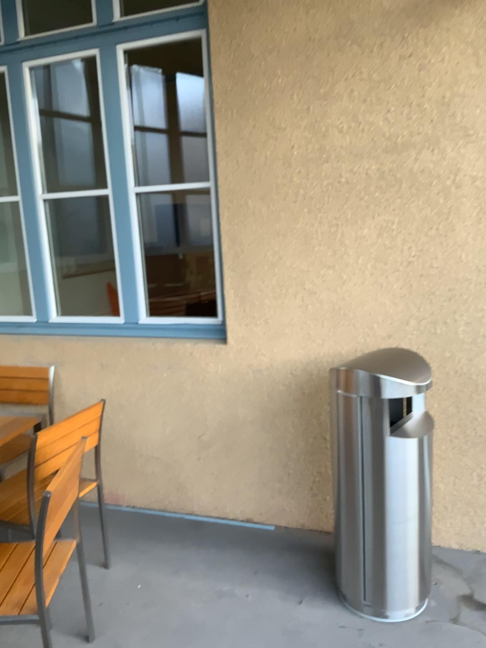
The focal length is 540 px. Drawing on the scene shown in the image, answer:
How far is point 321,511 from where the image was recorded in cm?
283

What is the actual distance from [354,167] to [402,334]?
80 centimetres

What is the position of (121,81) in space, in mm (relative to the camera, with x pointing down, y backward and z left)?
(-1282, -2953, 655)

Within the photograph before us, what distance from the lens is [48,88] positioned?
4.44 meters

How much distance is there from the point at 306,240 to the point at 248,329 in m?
0.54

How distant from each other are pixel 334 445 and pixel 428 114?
1.47 meters

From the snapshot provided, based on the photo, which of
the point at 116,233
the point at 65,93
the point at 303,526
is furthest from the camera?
the point at 65,93

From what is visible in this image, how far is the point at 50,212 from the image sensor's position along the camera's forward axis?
4609mm

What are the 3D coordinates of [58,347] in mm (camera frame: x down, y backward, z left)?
(177, -3205, 1084)

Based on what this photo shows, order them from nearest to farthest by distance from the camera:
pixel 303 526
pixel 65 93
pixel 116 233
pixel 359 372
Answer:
pixel 359 372 < pixel 303 526 < pixel 116 233 < pixel 65 93

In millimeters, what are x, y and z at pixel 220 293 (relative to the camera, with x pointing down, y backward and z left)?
(-121, -2816, 113)

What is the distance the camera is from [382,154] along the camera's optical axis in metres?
2.42

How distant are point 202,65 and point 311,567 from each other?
2.46m

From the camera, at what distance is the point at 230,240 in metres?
2.74

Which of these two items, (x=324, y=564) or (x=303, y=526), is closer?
(x=324, y=564)

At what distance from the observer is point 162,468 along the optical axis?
3100mm

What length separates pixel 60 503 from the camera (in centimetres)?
181

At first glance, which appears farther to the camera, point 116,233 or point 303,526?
point 116,233

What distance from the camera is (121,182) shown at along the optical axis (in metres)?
3.02

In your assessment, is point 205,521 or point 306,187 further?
point 205,521

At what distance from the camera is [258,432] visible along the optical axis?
2.86 meters

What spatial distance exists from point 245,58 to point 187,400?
1.74m

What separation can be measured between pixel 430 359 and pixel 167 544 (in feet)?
5.30
